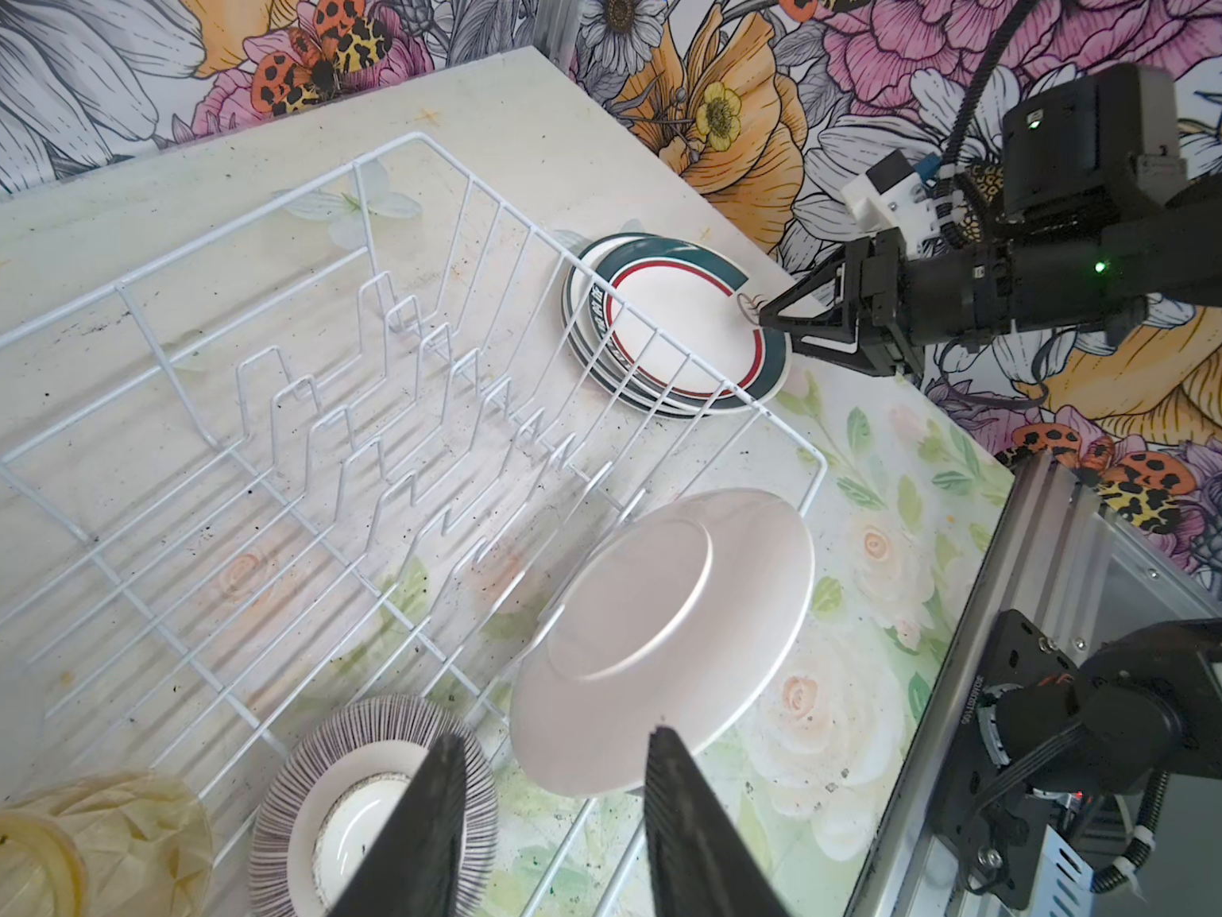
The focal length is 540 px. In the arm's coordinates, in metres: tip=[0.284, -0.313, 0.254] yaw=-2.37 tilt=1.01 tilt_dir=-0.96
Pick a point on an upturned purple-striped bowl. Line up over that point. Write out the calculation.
Upturned purple-striped bowl: pixel (302, 791)
Where the gripper would land: (449, 788)
Error right in the image ≈ -0.065 m
Error up in the image ≈ -0.001 m
Image right, in the arm's axes = (cos(yaw), sin(yaw)) = (cos(-2.37), sin(-2.37)) = (-0.717, -0.697)
Image up, in the arm's axes = (-sin(yaw), cos(yaw)) = (0.697, -0.717)
Move = error right * image right + error up * image up = -0.065 * (-0.717, -0.697) + (-0.001) * (0.697, -0.717) = (0.046, 0.046) m
Target = tip + move = (0.284, -0.313) + (0.046, 0.046) = (0.330, -0.267) m
Length of the move = sqrt(0.046^2 + 0.046^2) = 0.065 m
Already lined up (within 0.02 m)? 0.065 >= 0.02, so no
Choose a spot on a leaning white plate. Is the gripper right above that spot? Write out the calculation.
Leaning white plate: pixel (656, 636)
Where the gripper would land: (449, 788)
Error right in the image ≈ 0.075 m
Error up in the image ≈ 0.051 m
Image right, in the arm's axes = (cos(yaw), sin(yaw)) = (cos(-2.37), sin(-2.37)) = (-0.717, -0.697)
Image up, in the arm's axes = (-sin(yaw), cos(yaw)) = (0.697, -0.717)
Move = error right * image right + error up * image up = 0.075 * (-0.717, -0.697) + 0.051 * (0.697, -0.717) = (-0.018, -0.089) m
Target = tip + move = (0.284, -0.313) + (-0.018, -0.089) = (0.266, -0.402) m
Length of the move = sqrt((-0.018)^2 + (-0.089)^2) = 0.091 m
Lined up (within 0.02 m)? 0.091 >= 0.02, so no
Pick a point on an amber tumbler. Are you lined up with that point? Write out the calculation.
Amber tumbler: pixel (21, 850)
Where the gripper would land: (449, 788)
Error right in the image ≈ -0.135 m
Error up in the image ≈ -0.015 m
Image right, in the arm's axes = (cos(yaw), sin(yaw)) = (cos(-2.37), sin(-2.37)) = (-0.717, -0.697)
Image up, in the arm's axes = (-sin(yaw), cos(yaw)) = (0.697, -0.717)
Move = error right * image right + error up * image up = -0.135 * (-0.717, -0.697) + (-0.015) * (0.697, -0.717) = (0.086, 0.105) m
Target = tip + move = (0.284, -0.313) + (0.086, 0.105) = (0.370, -0.208) m
Length of the move = sqrt(0.086^2 + 0.105^2) = 0.136 m
Lined up (within 0.02 m)? 0.136 >= 0.02, so no
